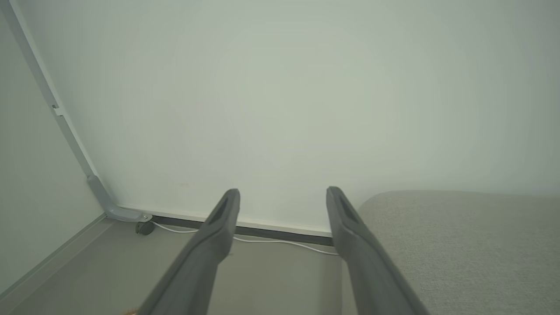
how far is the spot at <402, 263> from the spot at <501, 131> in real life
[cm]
They're about 45.5 centimeters apart.
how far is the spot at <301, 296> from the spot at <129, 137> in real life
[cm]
They're about 77.1 centimeters apart.
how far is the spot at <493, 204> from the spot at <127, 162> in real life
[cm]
They're about 106.1 centimeters apart.
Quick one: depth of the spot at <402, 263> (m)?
0.308 meters, roughly.
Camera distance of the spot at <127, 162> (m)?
Roughly 0.803 meters from the viewpoint.
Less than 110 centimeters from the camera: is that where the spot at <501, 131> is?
yes
